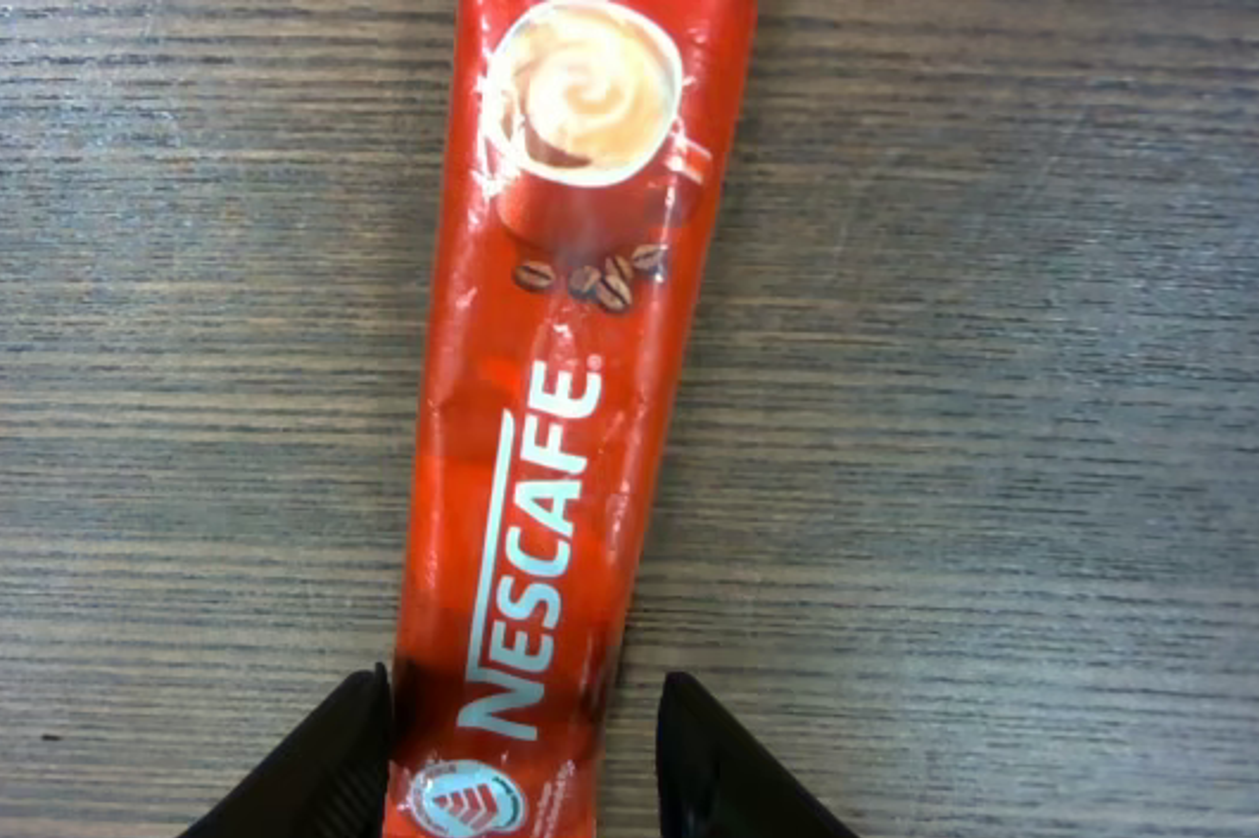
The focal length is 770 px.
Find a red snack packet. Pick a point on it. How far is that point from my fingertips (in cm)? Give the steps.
Where the fingertips would meet: pixel (520, 707), depth ≈ 9.5 cm
Red snack packet: pixel (595, 103), depth ≈ 6.9 cm
Forward = object depth − fingertip depth = 6.9 − 9.5 = -2.6 cm
Right of the fingertips ≈ 0.7 cm
Down from the fingertips ≈ -6.4 cm
Straight-line distance = √(forward² + right² + down²) = √((-2.6)² + 0.7² + (-6.4)²) = 6.9 cm
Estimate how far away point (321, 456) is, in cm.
9.6
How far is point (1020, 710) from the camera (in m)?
0.103
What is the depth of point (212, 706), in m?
0.107
